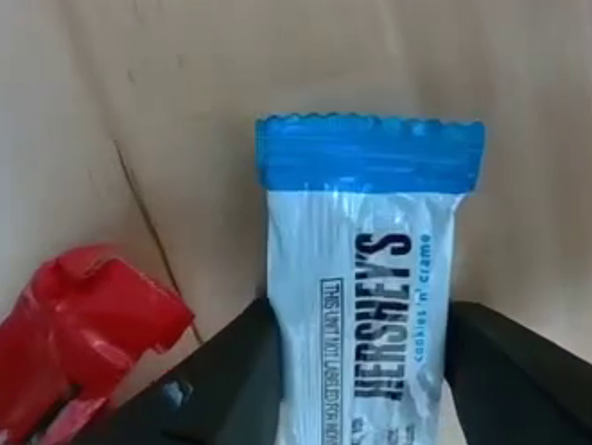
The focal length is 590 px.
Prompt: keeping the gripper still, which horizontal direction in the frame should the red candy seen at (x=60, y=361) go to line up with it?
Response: right

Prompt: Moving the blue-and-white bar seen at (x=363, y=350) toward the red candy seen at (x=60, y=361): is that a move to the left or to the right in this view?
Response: left

